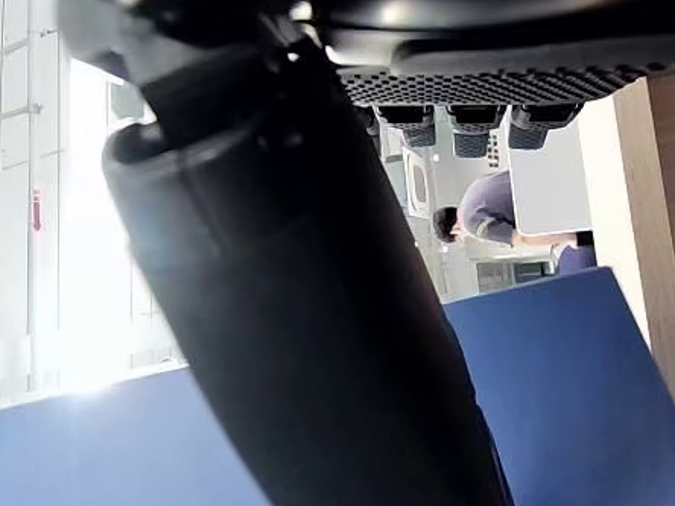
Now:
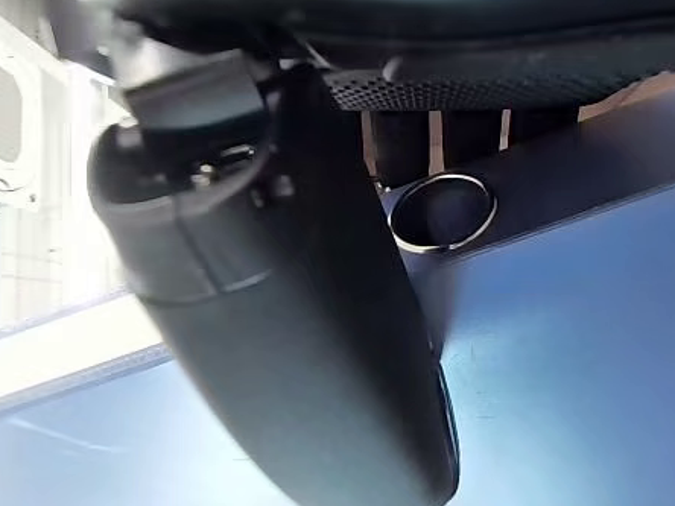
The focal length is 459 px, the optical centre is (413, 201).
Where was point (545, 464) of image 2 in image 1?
out of view
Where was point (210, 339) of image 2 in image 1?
moved
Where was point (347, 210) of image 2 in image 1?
on the gripper
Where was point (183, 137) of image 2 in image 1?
on the gripper
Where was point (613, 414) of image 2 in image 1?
out of view
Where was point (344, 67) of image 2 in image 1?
on the gripper
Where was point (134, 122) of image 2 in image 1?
on the gripper
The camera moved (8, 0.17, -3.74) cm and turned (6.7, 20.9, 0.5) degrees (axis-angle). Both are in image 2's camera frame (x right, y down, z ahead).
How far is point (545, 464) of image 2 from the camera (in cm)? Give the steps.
In image 1: out of view, so can't triangulate
Depth ≈ 11.8 cm
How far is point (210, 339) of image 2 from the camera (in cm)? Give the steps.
In image 1: it moved, so can't triangulate
Depth ≈ 5.9 cm
